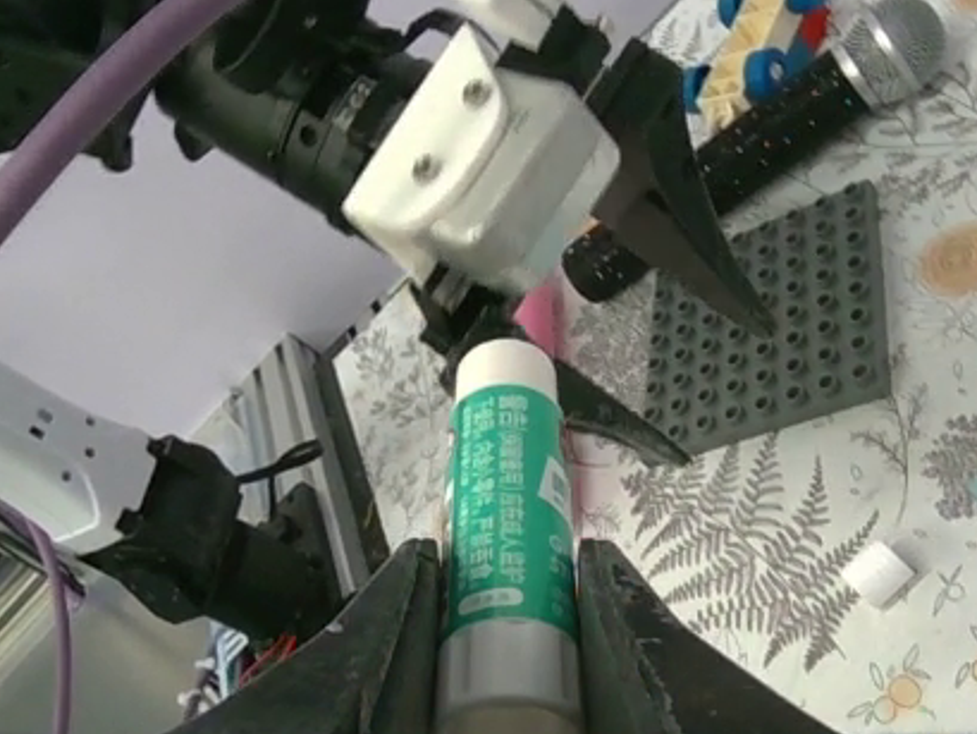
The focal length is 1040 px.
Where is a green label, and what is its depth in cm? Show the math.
Position in the image: (509, 474)
Opposite edges: (450, 510), (569, 510)
Apparent span = 569 − 450 = 119 px
True span ≈ 1.7 cm
Depth = focal length × true span ÷ apparent span = 1040 × 1.7 ÷ 119 = 14.9 cm
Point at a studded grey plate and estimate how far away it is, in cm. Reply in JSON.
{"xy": [734, 383], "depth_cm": 50.0}
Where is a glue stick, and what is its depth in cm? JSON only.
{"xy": [509, 706], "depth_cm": 12.2}
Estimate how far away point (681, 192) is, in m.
0.306
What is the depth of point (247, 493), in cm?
79.0
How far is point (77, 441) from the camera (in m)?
0.542
